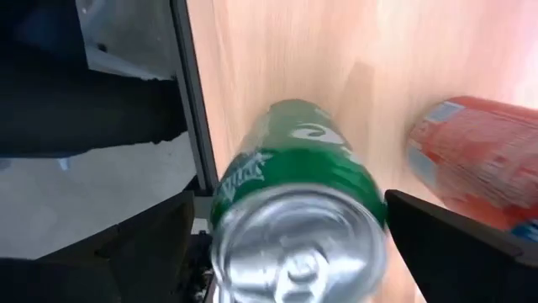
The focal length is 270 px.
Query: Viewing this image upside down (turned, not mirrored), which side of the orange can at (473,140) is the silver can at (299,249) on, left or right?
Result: right
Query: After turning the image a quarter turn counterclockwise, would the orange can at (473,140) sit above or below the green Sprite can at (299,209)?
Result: above
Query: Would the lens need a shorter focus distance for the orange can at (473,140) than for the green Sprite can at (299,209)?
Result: no
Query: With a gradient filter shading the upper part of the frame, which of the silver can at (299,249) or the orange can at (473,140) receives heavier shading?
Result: the orange can
